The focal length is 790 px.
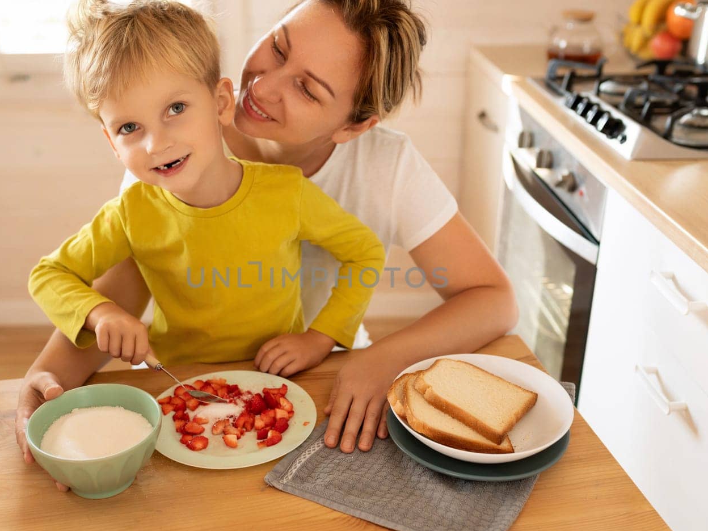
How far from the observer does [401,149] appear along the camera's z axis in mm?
1507

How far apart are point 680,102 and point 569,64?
1.26ft

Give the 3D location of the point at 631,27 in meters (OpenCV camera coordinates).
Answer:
(0.84, -0.72, 2.46)

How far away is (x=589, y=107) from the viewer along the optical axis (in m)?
1.86

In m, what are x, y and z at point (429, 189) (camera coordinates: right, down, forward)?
(0.14, -0.14, 1.47)

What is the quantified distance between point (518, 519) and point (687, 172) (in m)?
0.97

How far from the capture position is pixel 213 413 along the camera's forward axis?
1.00 metres

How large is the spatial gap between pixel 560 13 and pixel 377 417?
207 cm

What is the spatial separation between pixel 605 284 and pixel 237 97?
854 mm

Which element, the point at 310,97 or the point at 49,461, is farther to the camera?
the point at 310,97

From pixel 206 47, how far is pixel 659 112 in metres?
1.14

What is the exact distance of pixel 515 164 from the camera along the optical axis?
2223mm

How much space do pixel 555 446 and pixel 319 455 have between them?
278 mm

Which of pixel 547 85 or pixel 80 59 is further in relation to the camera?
pixel 547 85

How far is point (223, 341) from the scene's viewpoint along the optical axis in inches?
49.9

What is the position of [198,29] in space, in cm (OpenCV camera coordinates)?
(-23, -34, 114)

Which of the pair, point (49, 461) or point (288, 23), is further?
point (288, 23)

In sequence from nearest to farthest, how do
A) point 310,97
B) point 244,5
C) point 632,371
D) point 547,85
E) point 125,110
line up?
point 125,110
point 310,97
point 632,371
point 547,85
point 244,5

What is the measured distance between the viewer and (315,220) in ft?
4.07

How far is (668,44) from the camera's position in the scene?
2.28 metres

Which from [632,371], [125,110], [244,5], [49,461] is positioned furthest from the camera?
[244,5]

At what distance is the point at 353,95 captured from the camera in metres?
1.34

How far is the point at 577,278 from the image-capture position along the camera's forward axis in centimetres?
181
